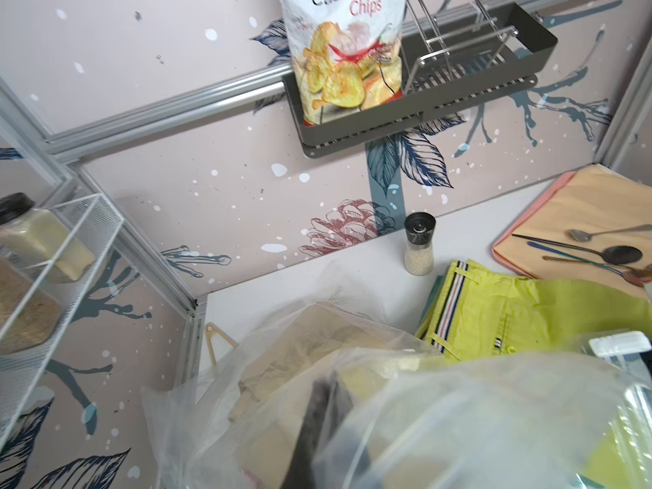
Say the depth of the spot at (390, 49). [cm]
Roughly 37.4 cm from the viewpoint.
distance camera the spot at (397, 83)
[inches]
Around 16.4 in.
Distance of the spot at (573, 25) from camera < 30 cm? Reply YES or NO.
NO
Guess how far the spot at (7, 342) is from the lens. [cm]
Roughly 27.5 cm from the viewpoint.
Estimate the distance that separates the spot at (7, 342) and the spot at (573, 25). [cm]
I'd say 102.5 cm.
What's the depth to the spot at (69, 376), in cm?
Looks like 41.8 cm.
